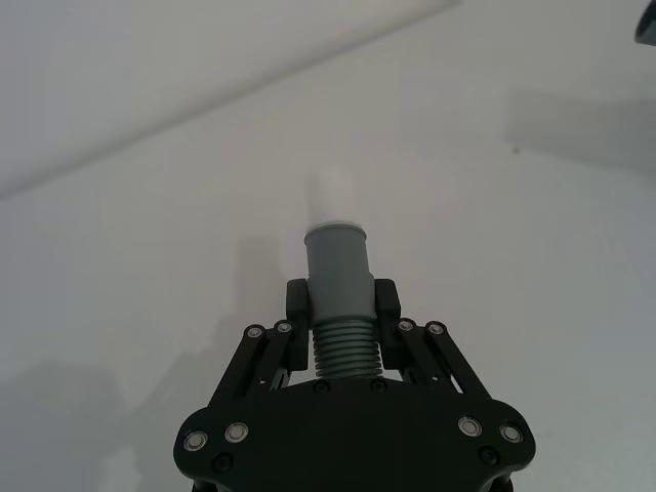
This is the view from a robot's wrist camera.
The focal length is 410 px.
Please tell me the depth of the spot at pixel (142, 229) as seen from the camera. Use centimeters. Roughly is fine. 29
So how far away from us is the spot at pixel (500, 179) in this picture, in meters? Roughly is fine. 0.29
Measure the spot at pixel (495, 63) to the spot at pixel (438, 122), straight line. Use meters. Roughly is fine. 0.10
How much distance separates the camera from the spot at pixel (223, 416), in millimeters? 111
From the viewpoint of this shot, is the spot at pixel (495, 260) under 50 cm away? yes
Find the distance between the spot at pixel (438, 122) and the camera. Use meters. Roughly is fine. 0.32
